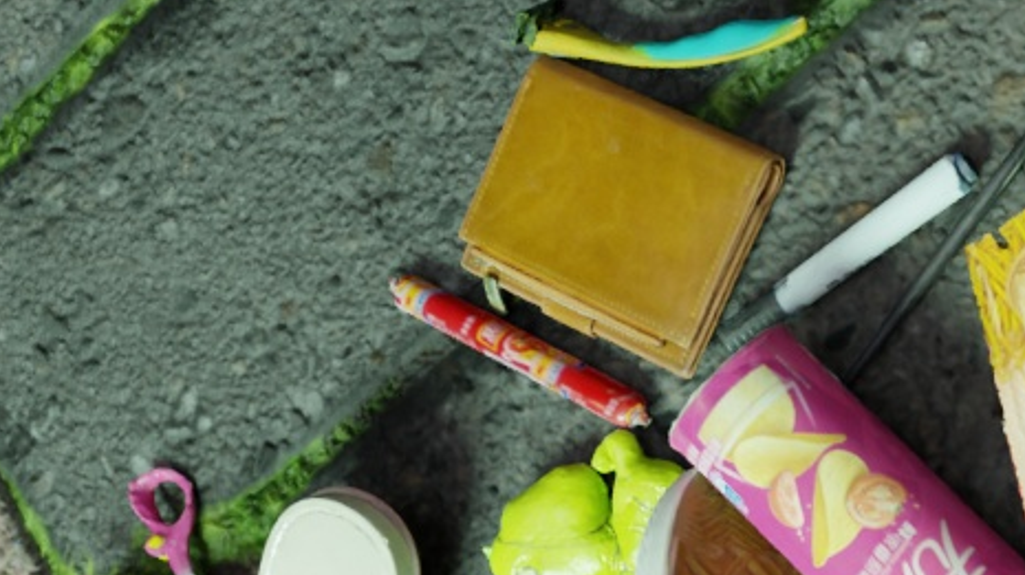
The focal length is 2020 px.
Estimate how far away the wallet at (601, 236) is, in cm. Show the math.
Endpoints: (490, 157), (741, 271)
Physical size: about 12.3 cm
Apparent size = sqrt((741 - 490)^2 + (271 - 157)^2) = 276 px
Distance from the camera = focal length * physical size / apparent size = 2020 * 12.3 / 276 = 90.0 cm
